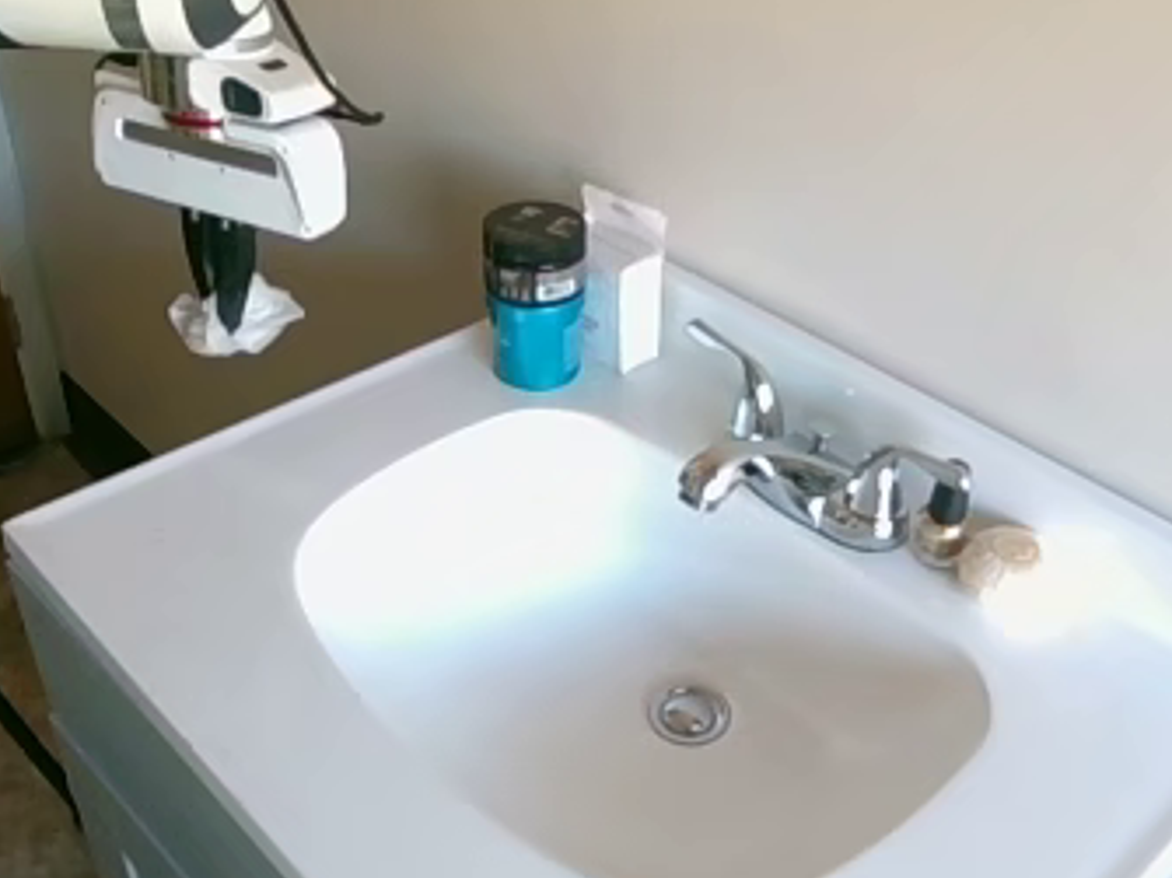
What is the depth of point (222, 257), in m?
0.960
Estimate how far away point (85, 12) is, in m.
0.769
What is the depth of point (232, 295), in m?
0.977
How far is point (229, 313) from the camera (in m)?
0.982
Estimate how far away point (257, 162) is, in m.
0.904
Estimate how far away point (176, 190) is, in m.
0.947
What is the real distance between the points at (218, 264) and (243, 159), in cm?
9.1
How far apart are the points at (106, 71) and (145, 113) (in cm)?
5.6
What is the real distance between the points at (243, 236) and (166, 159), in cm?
7.2
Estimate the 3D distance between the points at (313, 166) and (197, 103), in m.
0.082
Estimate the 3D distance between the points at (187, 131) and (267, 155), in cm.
5.8
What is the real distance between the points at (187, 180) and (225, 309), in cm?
9.6
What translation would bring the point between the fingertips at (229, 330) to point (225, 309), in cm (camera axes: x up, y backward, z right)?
1.4, 2.3, 0.4
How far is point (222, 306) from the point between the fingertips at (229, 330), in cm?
2.8
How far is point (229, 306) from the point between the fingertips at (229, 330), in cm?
3.0
